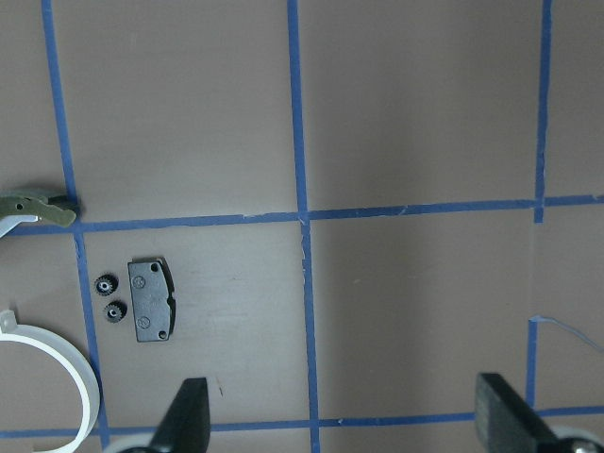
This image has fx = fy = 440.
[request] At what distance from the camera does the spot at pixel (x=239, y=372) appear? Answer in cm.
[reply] 48.6
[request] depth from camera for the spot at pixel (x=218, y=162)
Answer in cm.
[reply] 44.8
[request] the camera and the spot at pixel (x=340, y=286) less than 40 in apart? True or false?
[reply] True
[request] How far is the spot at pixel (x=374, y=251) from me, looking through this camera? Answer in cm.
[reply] 46.1
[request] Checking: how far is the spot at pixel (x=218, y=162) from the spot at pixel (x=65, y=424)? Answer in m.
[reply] 0.349
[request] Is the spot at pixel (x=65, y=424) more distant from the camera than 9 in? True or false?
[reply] True
